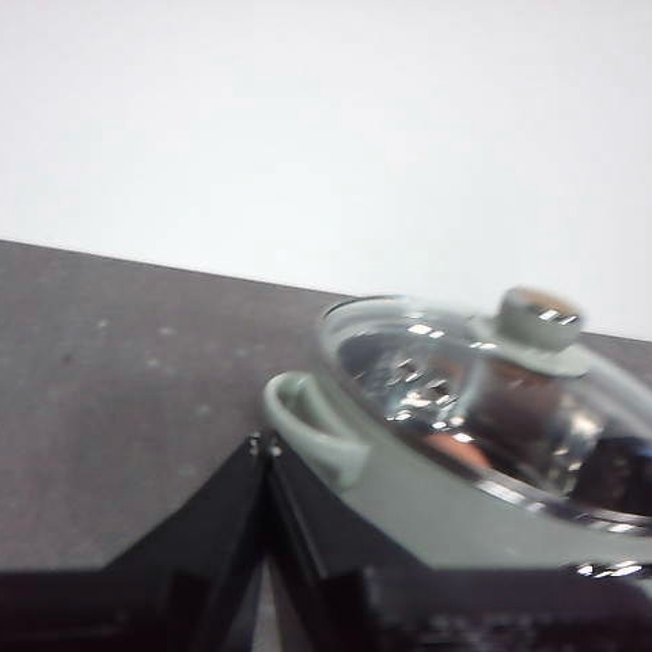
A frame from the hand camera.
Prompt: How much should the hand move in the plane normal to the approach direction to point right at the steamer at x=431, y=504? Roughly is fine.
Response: The in-plane displacement from the gripper axis to the steamer at x=431, y=504 amounts to 8 cm right and 11 cm down.

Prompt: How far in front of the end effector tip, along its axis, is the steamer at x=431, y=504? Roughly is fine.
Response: The gripper's remaining advance to be level with the steamer at x=431, y=504 is 13 cm.

